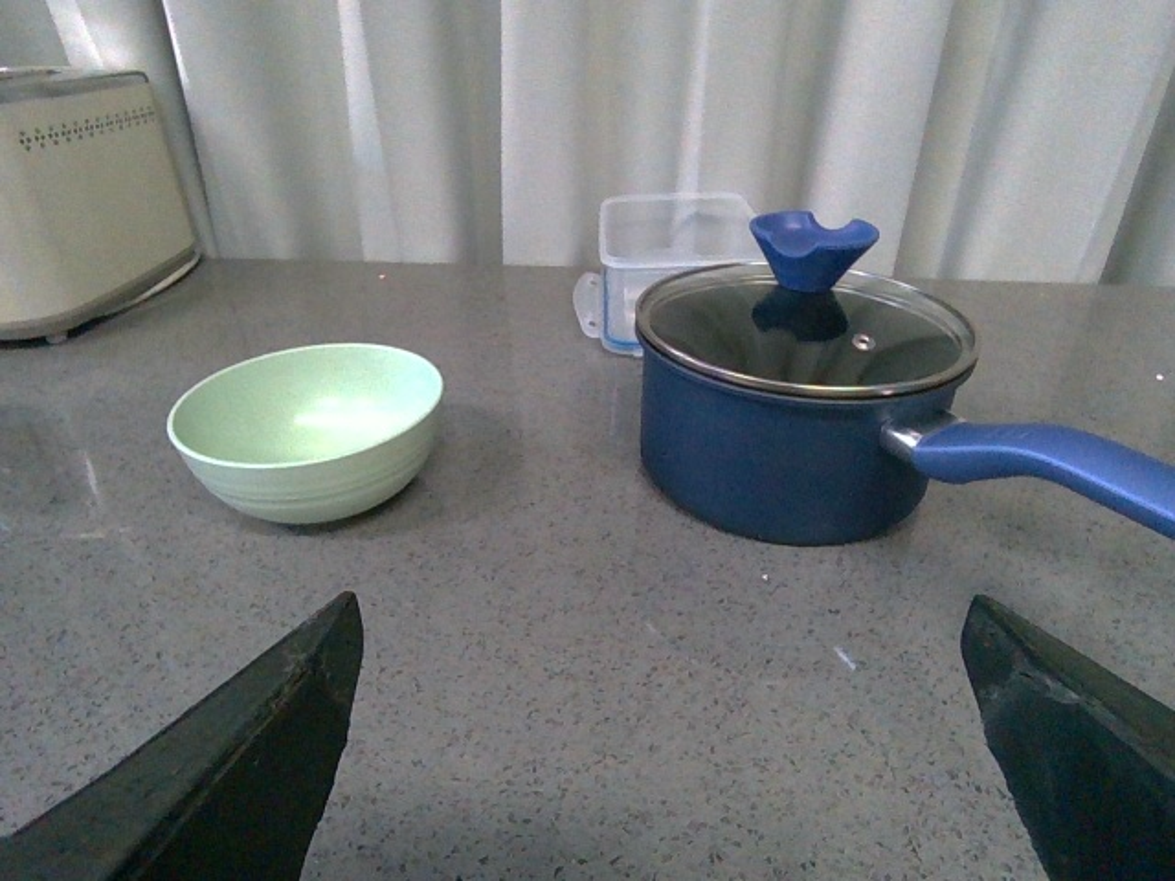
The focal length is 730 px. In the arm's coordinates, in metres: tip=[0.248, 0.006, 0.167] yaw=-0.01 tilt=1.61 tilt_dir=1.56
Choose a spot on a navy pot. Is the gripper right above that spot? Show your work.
Navy pot: pixel (790, 432)
Where the gripper would land: below the image
Offset right in the image ≈ 0.077 m
Offset up in the image ≈ 0.210 m
Image right, in the arm's axes = (cos(yaw), sin(yaw)) = (cos(-0.01), sin(-0.01)) = (1.000, -0.010)
Image up, in the arm's axes = (-sin(yaw), cos(yaw)) = (0.010, 1.000)
Move = offset right · image right + offset up · image up = 0.077 · (1.000, -0.010) + 0.210 · (0.010, 1.000) = (0.079, 0.209) m
Target = tip + move = (0.248, 0.006) + (0.079, 0.209) = (0.327, 0.215) m
Length of the move = √(0.079² + 0.209²) = 0.223 m
Lined up (within 0.02 m)? 0.223 ≥ 0.02, so no
